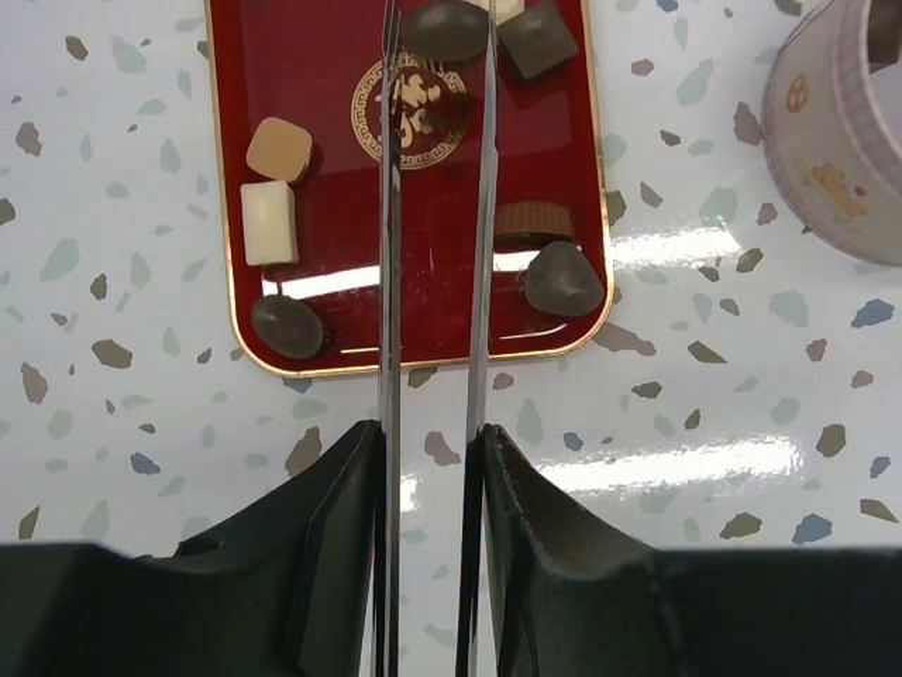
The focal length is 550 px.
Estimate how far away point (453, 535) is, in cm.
25.7
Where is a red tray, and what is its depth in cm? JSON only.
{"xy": [296, 62], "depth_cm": 25.9}
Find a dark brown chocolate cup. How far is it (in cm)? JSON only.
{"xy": [289, 327], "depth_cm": 24.0}
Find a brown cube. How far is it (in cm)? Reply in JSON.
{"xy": [279, 148], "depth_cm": 24.7}
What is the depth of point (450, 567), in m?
0.257
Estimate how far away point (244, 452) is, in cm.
26.2
